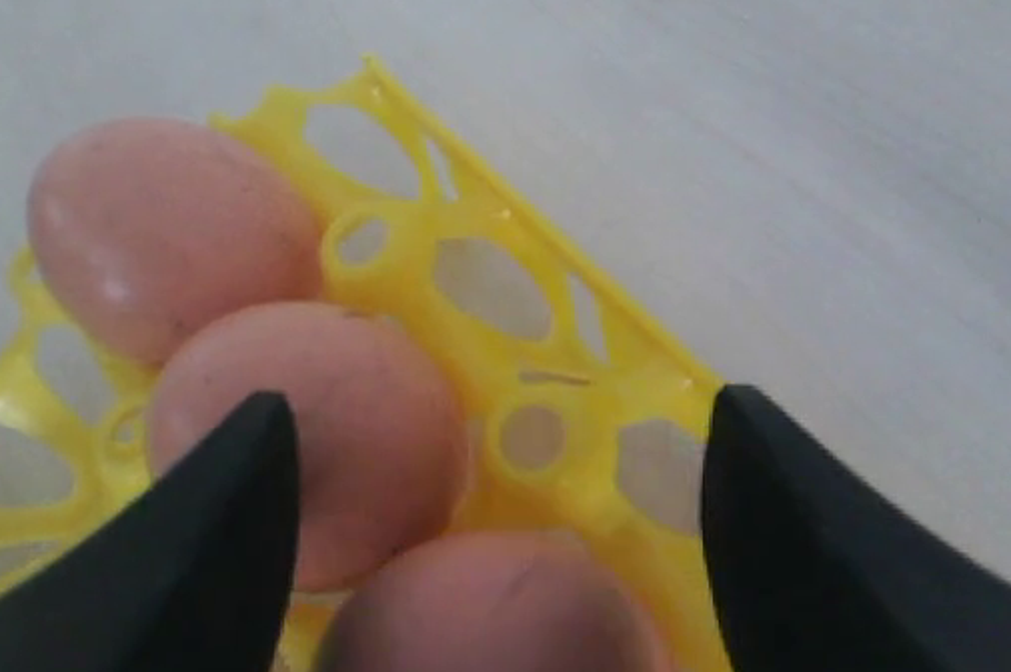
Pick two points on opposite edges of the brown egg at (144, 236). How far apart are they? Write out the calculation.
Real size ~ 4.3 cm
Edge pixels: (45, 280), (281, 177)
Size in pixels = sqrt((281 - 45)**2 + (280 - 177)**2) = 257 px
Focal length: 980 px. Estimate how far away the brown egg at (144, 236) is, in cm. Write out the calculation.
Depth = focal length * real size / size in pixels = 980 * 4.3 / 257 = 16.4 cm
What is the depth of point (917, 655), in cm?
6.6
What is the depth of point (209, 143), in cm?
18.0
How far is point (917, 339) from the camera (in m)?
0.178
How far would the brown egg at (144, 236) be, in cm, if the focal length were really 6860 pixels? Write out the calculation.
Depth = focal length * real size / size in pixels = 6860 * 4.3 / 257 = 114.8 cm
